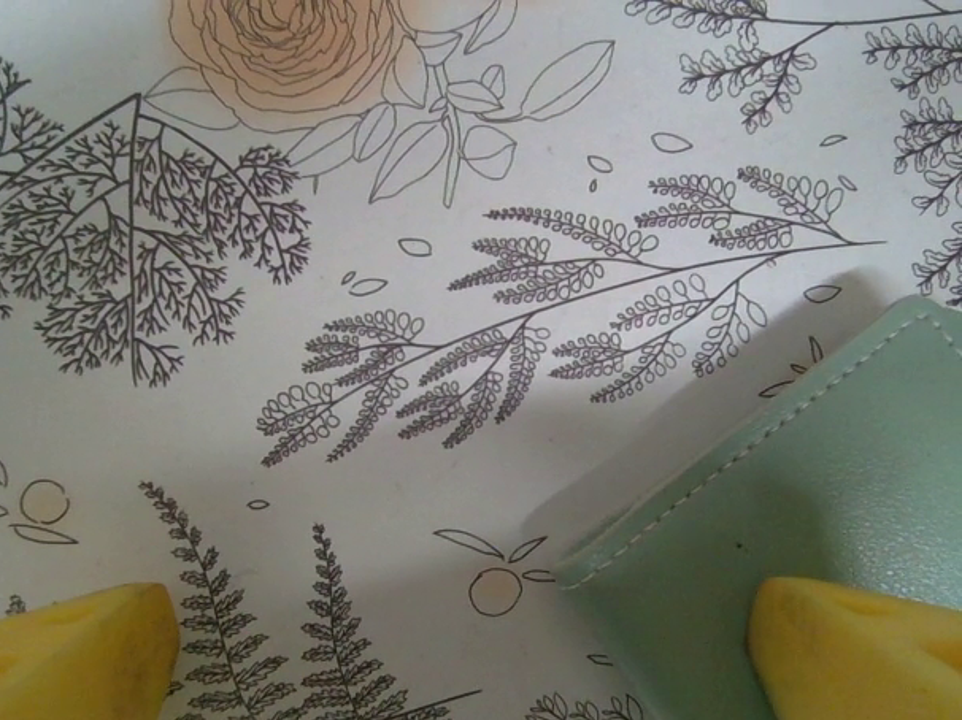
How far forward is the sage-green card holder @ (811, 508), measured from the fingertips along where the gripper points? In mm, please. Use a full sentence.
The gripper's remaining advance to be level with the sage-green card holder @ (811, 508) is 5mm.
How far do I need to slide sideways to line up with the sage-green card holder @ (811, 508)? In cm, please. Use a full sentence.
The arm's lateral step to align the jaws with the sage-green card holder @ (811, 508) is 5.1cm to the right.
